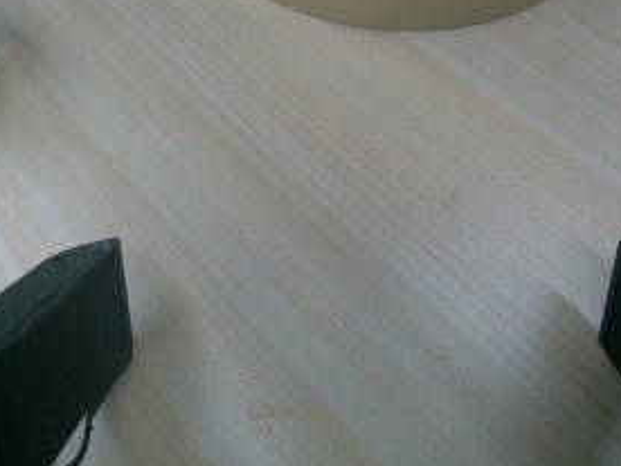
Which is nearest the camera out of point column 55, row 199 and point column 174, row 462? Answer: I'd say point column 174, row 462.
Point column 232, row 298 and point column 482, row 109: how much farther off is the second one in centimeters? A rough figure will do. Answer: Point column 482, row 109 is 2 centimetres farther back.
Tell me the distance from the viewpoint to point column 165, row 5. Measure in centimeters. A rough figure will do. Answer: Point column 165, row 5 sits about 14 centimetres away.
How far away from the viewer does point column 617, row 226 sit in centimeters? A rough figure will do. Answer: I'd estimate 11 centimetres.
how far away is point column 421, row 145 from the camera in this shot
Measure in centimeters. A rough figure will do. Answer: That's 12 centimetres.
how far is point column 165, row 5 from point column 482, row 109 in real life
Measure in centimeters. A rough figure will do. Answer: About 9 centimetres, straight-line.
